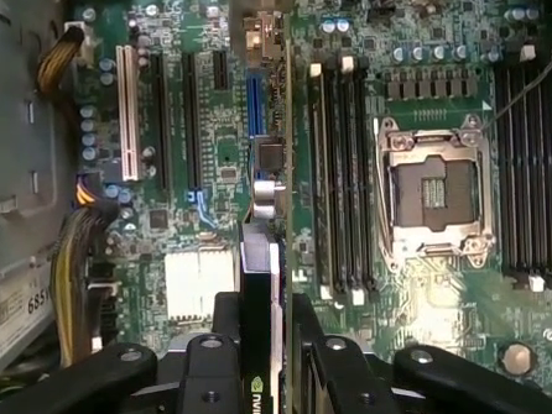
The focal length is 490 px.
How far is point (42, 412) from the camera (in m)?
0.085
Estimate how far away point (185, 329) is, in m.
0.323
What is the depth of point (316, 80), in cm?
31.7
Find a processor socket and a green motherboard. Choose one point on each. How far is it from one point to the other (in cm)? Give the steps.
Processor socket: at (435, 172), depth ≈ 31.9 cm
Green motherboard: at (430, 45), depth ≈ 32.0 cm
Offset across the image ≈ 8.4 cm
Depth offset = 32.0 − 31.9 = 0.1 cm
Total distance = √(offset across the image² + depth offset²) = √(8.4² + 0.1²) = 8.4 cm
